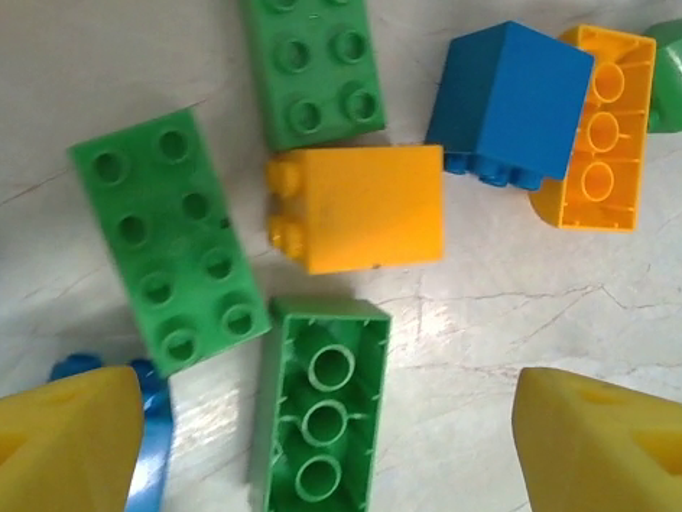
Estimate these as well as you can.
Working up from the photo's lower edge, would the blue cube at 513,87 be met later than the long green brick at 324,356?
yes
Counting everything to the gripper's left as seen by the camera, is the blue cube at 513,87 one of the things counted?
no
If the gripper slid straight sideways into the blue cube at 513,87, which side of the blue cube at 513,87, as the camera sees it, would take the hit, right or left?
left
